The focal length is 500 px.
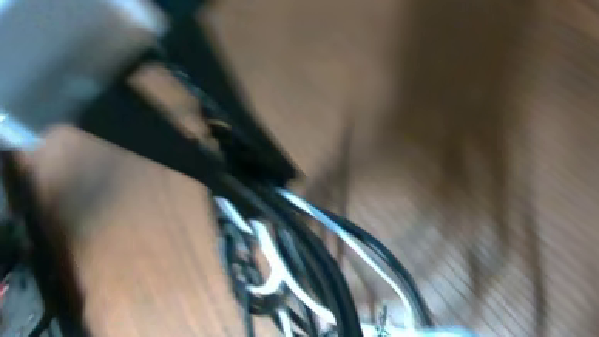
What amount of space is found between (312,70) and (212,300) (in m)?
0.171

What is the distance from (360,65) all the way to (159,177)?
0.626ft

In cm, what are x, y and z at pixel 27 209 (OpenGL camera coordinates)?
(-26.1, -4.1, -50.7)

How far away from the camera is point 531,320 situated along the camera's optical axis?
22.0 centimetres

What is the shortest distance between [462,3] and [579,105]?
0.315ft

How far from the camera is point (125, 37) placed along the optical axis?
110 millimetres

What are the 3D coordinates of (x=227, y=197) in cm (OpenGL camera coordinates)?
(-2.6, -1.1, -18.8)

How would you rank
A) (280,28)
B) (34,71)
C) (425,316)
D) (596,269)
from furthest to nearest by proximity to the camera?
(280,28), (425,316), (596,269), (34,71)

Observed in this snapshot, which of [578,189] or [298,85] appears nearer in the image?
[578,189]

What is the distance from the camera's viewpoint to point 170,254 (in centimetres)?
38.3

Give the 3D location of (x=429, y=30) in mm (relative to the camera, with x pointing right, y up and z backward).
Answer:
(79, 83, -300)

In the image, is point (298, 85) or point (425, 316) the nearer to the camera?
point (425, 316)

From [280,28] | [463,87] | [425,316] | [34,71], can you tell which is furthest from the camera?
[280,28]

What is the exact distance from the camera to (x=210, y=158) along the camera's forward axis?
7.14 inches

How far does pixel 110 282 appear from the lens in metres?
0.417

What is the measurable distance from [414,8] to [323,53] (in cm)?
6.8

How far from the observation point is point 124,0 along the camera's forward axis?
10.5 centimetres

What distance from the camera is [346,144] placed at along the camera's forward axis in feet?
1.028

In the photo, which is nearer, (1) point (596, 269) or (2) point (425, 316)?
(1) point (596, 269)

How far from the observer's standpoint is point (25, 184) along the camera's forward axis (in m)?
0.540

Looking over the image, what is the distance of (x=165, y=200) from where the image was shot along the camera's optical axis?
0.404 metres

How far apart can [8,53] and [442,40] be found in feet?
0.798

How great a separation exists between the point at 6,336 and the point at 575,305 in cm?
43.5
